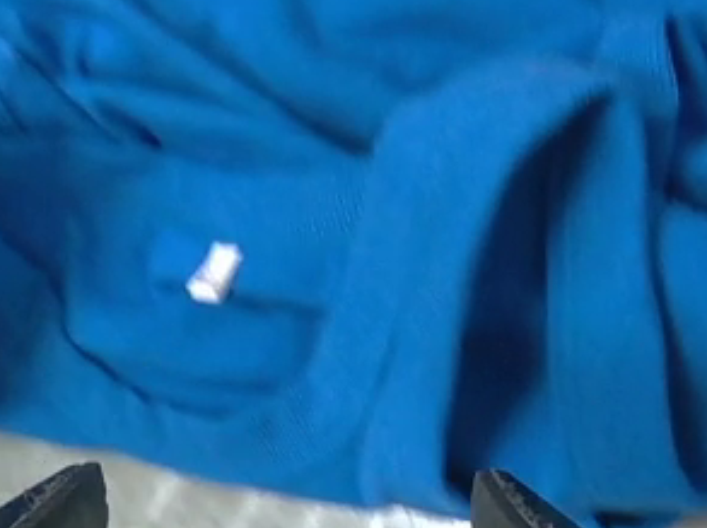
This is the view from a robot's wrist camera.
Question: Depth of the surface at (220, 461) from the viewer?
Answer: 27.7 cm.

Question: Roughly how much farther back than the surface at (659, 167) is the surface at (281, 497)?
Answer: 8.7 cm.

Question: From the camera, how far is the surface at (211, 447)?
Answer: 27.8 cm.

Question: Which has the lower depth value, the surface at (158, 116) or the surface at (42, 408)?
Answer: The surface at (158, 116).

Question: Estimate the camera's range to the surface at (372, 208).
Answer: 22.4 cm.

